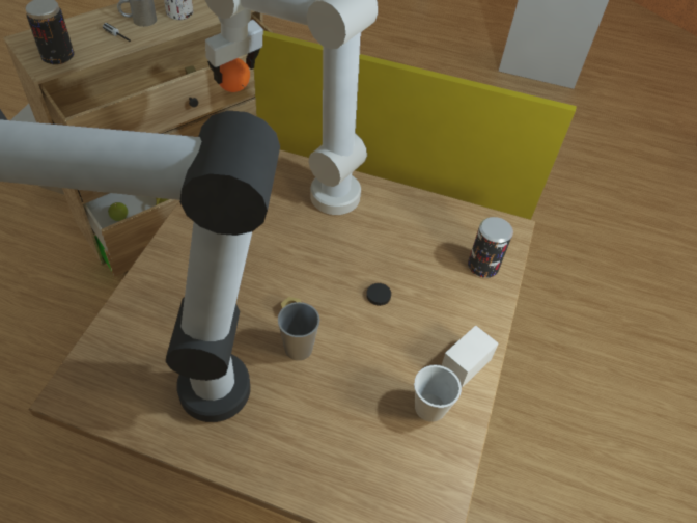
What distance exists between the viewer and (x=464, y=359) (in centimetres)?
117.4

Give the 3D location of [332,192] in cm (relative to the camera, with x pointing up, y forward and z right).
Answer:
(15.1, 143.0, -3.5)

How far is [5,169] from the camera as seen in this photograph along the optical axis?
2.475ft

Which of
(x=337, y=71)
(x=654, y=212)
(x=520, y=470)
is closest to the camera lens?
(x=337, y=71)

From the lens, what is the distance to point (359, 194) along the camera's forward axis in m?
1.46

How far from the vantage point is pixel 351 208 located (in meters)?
1.45

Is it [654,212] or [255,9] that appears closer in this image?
[255,9]

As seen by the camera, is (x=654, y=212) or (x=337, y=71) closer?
(x=337, y=71)

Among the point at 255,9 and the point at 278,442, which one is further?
the point at 255,9

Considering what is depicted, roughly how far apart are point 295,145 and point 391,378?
0.85m

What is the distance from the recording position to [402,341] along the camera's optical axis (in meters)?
1.26

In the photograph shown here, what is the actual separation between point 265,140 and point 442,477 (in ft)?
2.17

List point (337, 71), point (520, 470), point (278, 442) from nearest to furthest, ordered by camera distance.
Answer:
point (278, 442) → point (337, 71) → point (520, 470)

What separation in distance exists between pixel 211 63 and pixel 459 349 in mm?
771

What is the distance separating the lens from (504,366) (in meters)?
2.16

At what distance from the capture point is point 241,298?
129.7 cm

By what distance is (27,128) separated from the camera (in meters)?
0.75

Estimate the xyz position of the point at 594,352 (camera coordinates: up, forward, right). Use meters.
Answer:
(-0.303, 2.214, 0.822)

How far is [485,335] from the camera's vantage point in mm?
1209

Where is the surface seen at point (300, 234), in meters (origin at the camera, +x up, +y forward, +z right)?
(0.060, 1.413, -0.105)

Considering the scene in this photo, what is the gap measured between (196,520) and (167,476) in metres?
0.15

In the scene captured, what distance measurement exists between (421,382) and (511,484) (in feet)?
3.09

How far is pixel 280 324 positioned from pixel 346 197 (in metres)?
0.39
